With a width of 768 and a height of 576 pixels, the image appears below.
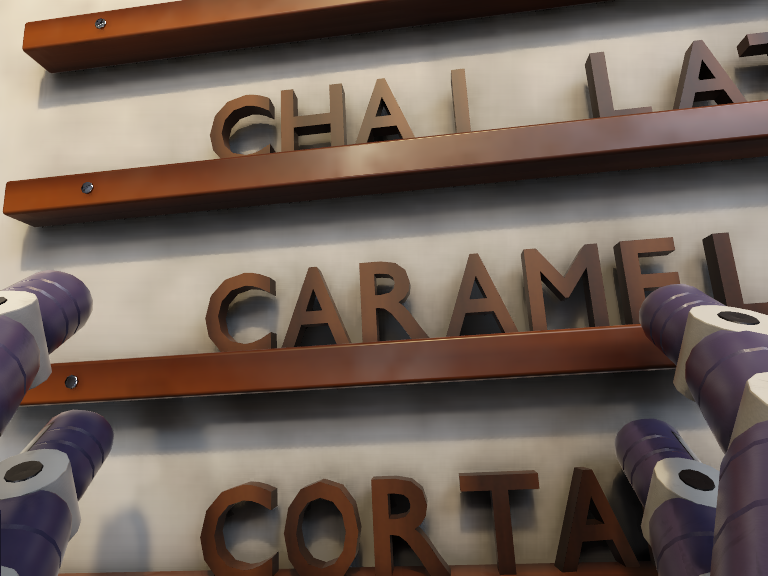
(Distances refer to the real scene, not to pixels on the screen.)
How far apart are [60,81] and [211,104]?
10.4 centimetres

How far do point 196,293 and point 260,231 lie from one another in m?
0.048

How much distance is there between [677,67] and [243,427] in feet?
0.975

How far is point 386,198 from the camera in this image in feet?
0.880

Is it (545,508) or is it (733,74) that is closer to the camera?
(545,508)

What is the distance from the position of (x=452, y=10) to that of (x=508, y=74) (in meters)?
0.048

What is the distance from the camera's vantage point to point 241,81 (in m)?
0.294

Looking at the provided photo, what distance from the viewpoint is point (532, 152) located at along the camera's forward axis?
23.9 cm

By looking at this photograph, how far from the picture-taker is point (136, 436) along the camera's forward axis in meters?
0.256

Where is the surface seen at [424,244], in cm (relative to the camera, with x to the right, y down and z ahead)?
(2.1, -2.3, 26.0)

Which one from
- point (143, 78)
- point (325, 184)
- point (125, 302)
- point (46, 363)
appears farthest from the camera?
point (143, 78)

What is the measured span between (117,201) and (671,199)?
0.286m

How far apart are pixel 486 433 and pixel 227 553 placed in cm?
13.4

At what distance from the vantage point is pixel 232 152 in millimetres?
285

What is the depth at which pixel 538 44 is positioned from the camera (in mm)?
277

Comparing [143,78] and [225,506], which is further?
[143,78]

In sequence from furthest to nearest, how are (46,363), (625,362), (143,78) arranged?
(143,78), (625,362), (46,363)

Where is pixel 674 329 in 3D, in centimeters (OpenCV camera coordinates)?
(9.7, 1.4, 16.5)

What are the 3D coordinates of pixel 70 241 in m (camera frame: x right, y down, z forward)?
(-0.181, -0.027, 0.285)

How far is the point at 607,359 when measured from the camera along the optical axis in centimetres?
21.5

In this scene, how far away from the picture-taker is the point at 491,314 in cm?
24.9

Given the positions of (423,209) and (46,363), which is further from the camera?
(423,209)

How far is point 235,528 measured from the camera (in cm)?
24.1
